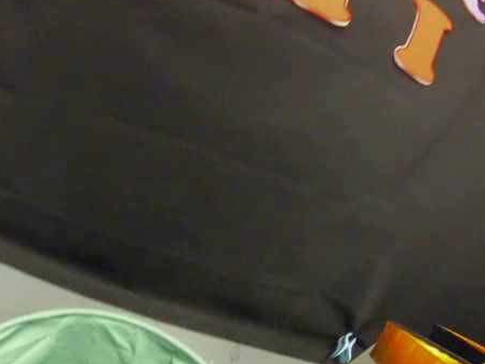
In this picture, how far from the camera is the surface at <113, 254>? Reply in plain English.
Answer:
It's 882 millimeters away.
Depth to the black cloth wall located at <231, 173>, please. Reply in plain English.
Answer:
Estimated at 813 millimeters.
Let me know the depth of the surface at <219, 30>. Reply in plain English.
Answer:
672 millimeters or so.
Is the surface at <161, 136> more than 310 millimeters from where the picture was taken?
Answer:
yes
